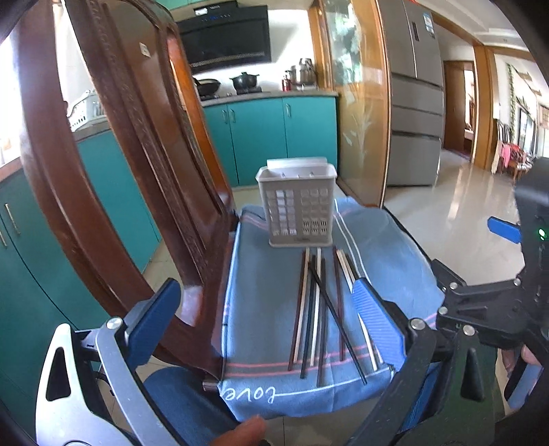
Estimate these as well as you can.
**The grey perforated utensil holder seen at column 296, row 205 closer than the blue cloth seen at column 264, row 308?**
no

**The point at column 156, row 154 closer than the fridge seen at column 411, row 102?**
yes

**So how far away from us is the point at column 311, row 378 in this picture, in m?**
approx. 0.207 m

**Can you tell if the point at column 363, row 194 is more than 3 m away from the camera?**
no

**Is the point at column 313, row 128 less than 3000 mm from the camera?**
yes

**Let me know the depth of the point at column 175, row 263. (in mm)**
approx. 234 mm

